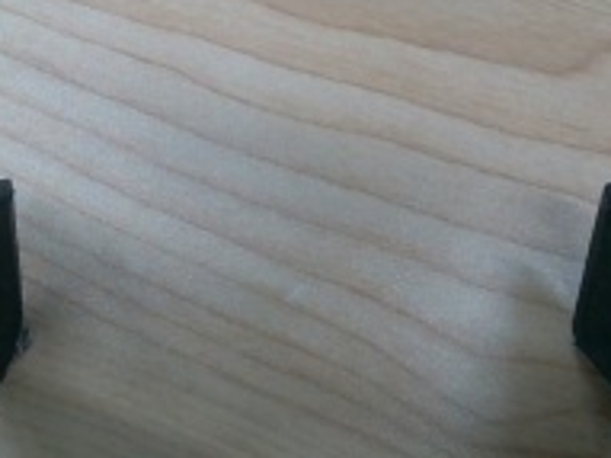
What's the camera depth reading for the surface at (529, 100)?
Approximately 12.3 centimeters
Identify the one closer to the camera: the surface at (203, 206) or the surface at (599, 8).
The surface at (203, 206)
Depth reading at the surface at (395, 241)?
Approximately 10.9 centimeters
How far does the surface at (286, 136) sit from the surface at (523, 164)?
Approximately 3.9 centimeters
